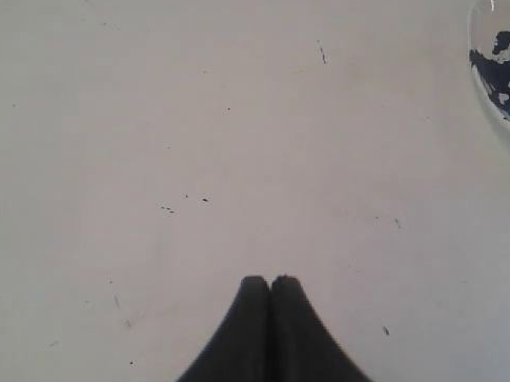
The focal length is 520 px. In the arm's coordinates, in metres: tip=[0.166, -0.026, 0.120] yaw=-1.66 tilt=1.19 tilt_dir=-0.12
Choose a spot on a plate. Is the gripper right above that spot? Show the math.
Plate: at (501, 116)
Going straight down, the gripper lands: below the image
Gap right in the image ≈ 0.185 m
Gap up in the image ≈ 0.253 m
Image right, in the arm's axes = (cos(yaw), sin(yaw)) = (cos(-1.66), sin(-1.66)) = (-0.089, -0.996)
Image up, in the arm's axes = (-sin(yaw), cos(yaw)) = (0.996, -0.089)
Move = gap right × image right + gap up × image up = 0.185 × (-0.089, -0.996) + 0.253 × (0.996, -0.089) = (0.236, -0.207) m
Goal = tip + move = (0.166, -0.026) + (0.236, -0.207) = (0.402, -0.233) m
Distance to move = √(0.236² + (-0.207)²) = 0.314 m
Lined up (within 0.02 m)? 0.314 ≥ 0.02, so no
